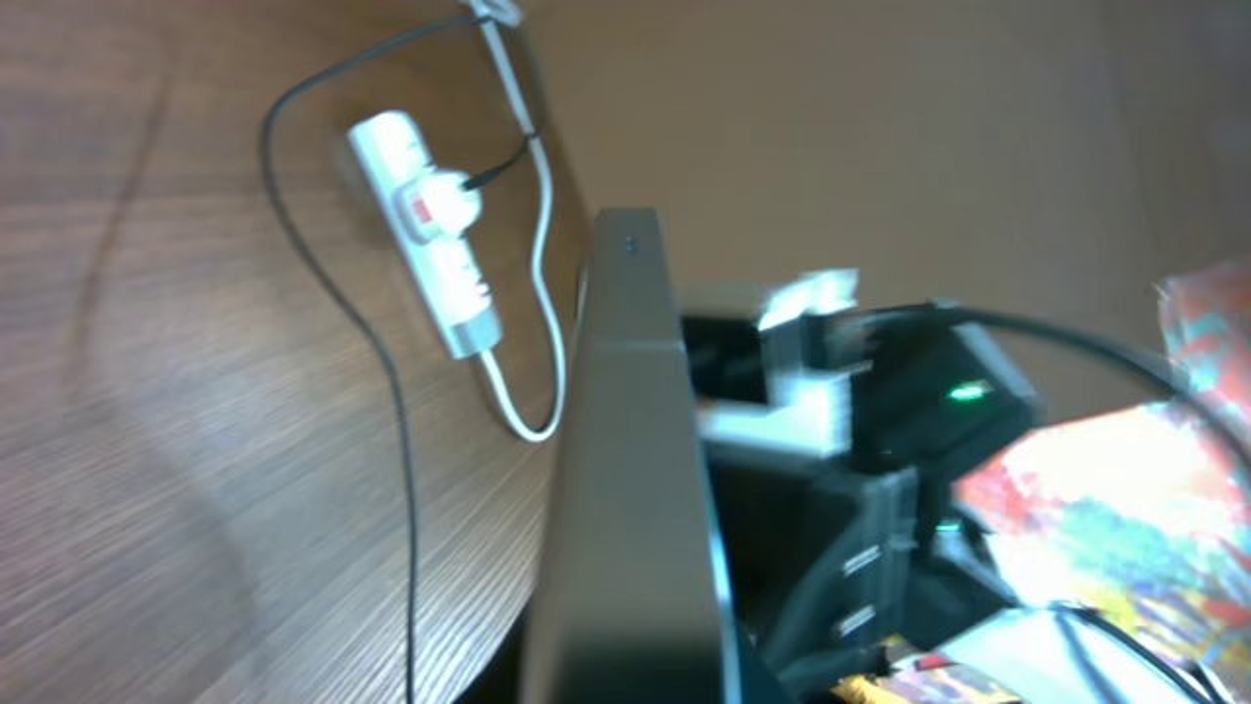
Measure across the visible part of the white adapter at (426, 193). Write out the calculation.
Physical span ≈ 20.2 cm
Endpoints: (388, 111), (496, 342)
Span in pixels = √((496 − 388)² + (342 − 111)²) = 255 px
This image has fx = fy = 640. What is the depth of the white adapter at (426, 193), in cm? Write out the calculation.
Distance = focal length × physical span / span in pixels = 640 × 20.2 / 255 = 50.7 cm
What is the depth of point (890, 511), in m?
0.213
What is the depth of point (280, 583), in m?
0.340
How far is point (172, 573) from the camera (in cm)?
29.3
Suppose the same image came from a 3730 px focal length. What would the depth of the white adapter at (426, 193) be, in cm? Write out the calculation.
Distance = focal length × physical span / span in pixels = 3730 × 20.2 / 255 = 295.5 cm
